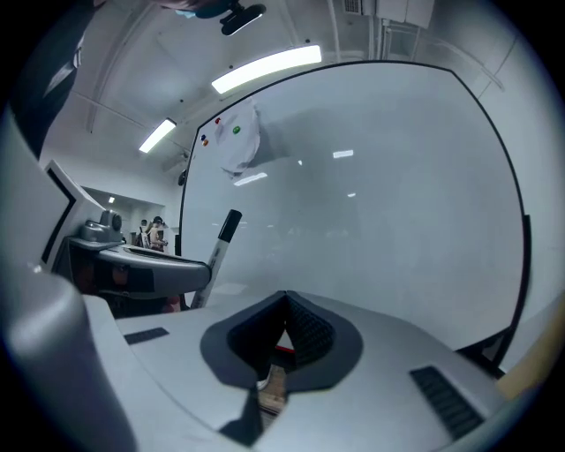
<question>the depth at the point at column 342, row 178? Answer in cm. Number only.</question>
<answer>25.1</answer>
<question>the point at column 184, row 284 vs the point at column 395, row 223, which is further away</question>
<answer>point at column 395, row 223</answer>
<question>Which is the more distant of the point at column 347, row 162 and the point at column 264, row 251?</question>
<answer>point at column 264, row 251</answer>
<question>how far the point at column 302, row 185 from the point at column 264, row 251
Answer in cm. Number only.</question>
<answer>17.4</answer>
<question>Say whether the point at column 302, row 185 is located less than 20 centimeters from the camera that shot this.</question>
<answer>No</answer>
